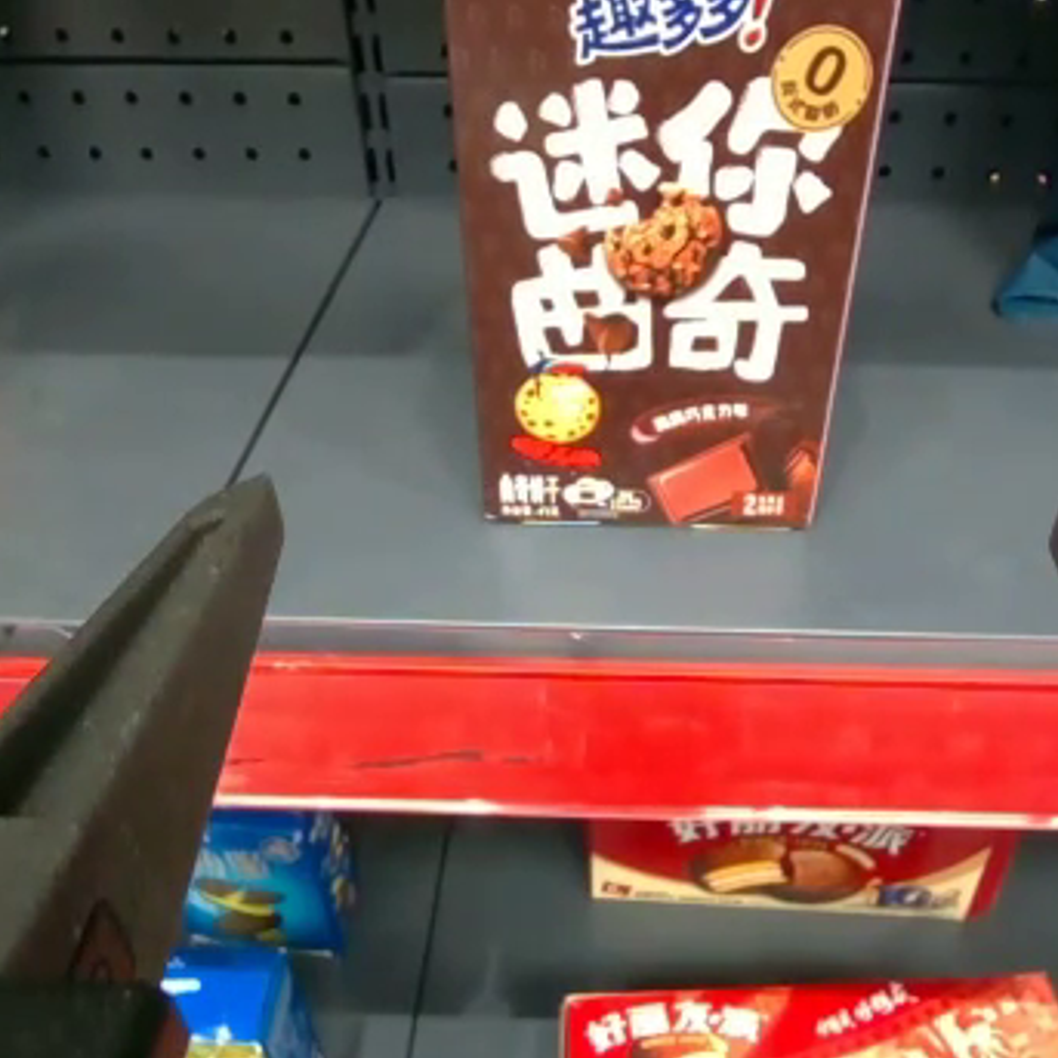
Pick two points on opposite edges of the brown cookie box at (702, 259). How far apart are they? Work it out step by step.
True size ≈ 9.6 cm
Endpoints: (467, 259), (855, 259)
Apparent size = 855 - 467 = 388 px
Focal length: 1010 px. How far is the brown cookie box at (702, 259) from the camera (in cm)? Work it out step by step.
Distance from the camera = focal length × true size / apparent size = 1010 × 9.6 / 388 = 25.0 cm
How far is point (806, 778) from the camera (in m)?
0.259
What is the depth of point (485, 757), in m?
0.256
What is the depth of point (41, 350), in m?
0.364
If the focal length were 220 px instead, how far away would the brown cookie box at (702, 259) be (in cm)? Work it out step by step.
Distance from the camera = focal length × true size / apparent size = 220 × 9.6 / 388 = 5.4 cm
